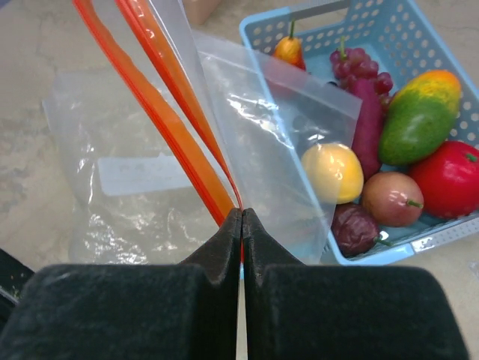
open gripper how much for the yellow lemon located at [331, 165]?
About 5.1 cm
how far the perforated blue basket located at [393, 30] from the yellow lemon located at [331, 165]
About 23.7 cm
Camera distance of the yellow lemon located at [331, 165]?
About 27.4 cm
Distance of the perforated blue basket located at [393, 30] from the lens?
About 37.6 cm
